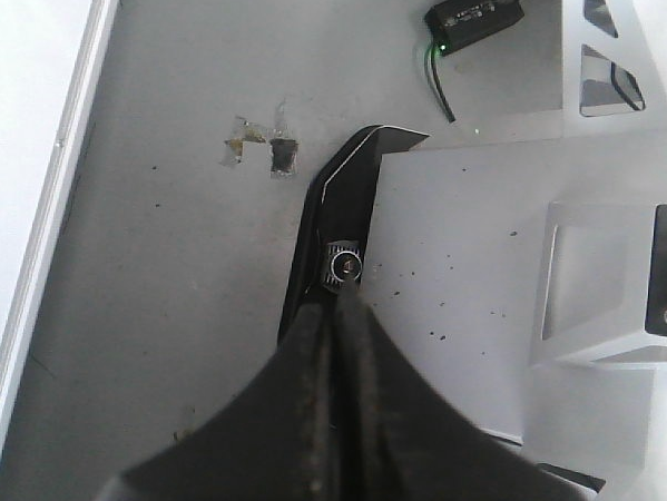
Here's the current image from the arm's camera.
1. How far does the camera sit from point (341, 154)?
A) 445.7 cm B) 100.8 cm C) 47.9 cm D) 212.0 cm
B
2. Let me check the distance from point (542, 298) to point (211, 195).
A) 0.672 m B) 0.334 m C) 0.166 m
A
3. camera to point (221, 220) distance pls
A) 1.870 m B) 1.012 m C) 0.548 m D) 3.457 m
B
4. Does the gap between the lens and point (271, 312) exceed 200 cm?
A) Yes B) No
B
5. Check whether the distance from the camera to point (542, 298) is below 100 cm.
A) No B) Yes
B
